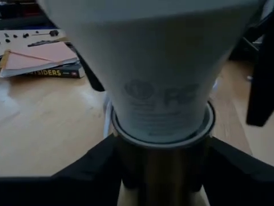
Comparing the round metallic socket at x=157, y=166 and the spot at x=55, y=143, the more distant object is the spot at x=55, y=143.
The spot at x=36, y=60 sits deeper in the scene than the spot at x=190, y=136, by 27.9 cm.
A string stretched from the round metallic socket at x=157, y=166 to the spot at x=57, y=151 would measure 12.9 cm.
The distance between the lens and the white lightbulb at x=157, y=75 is 4.9 cm.
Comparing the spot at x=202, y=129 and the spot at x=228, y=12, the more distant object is the spot at x=202, y=129.
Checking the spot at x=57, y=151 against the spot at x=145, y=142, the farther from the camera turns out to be the spot at x=57, y=151.
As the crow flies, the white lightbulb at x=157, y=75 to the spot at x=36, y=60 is 36.2 cm.
